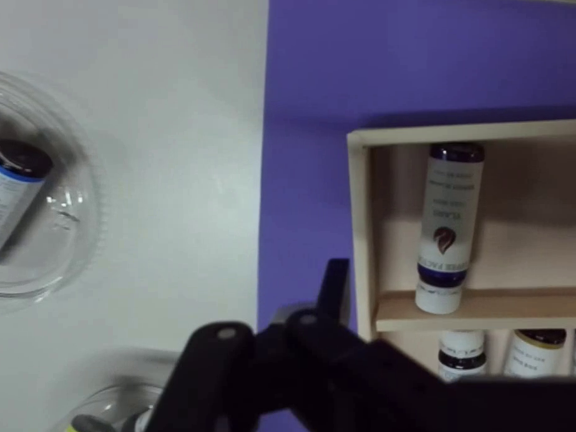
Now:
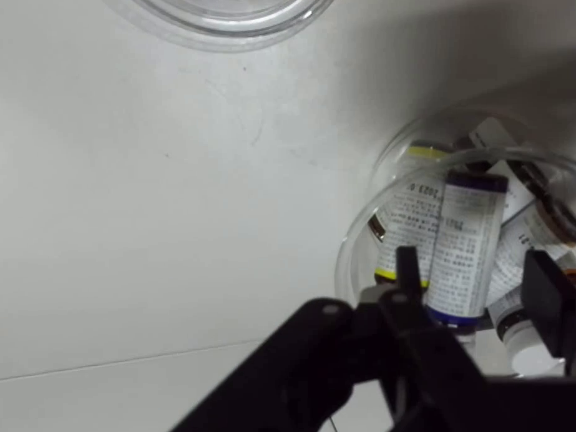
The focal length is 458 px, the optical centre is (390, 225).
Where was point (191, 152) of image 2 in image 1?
out of view
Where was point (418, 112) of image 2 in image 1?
[119, 380]
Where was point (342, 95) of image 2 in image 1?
[60, 351]
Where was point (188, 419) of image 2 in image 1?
on the gripper
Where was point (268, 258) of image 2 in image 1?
out of view
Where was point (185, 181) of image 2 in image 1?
out of view
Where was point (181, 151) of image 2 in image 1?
out of view
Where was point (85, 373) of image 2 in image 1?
out of view
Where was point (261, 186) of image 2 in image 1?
out of view
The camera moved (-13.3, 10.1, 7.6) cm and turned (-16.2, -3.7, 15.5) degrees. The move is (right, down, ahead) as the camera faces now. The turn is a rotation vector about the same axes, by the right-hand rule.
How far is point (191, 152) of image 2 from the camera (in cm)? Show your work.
Same point in image 1: out of view, so can't triangulate
Estimated depth ~ 22.7 cm
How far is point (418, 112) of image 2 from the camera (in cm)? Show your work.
Same point in image 1: (119, 380)
Lens distortion: small
With the camera's turn undone = (119, 380) rotated by (16.2, 3.7, -15.5) degrees = (203, 299)
Disparity in x = 203 - 418 = -215 px
Pixels from centre = 203 - 390 = -187 px
Depth = (focal length * move right - pixels from centre * move ahead) / disparity = (458 * (-13.3) - (-187) * 7.6) / (-215) = (-6091.4 - (-1421.2)) / (-215) = -4670.2 / (-215) = 21.7 cm
